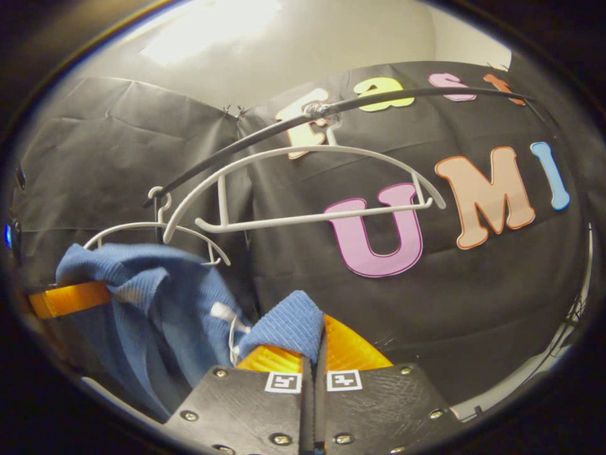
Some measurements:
the surface at 379,249 ↔ the surface at 454,147 distance: 18.3 in
the surface at 430,241 ↔ the surface at 430,115 distance: 20.2 in
the surface at 224,270 ↔ the surface at 177,189 distance: 13.6 in
